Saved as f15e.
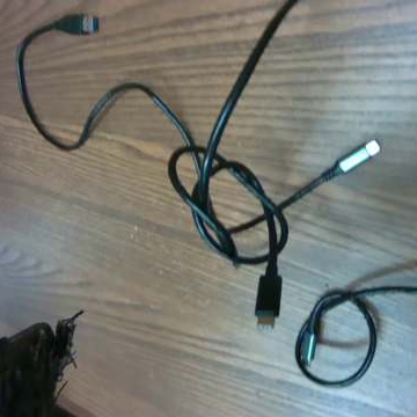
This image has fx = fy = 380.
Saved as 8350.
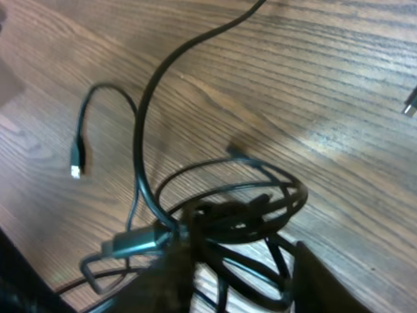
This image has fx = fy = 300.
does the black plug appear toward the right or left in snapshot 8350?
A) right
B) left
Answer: B
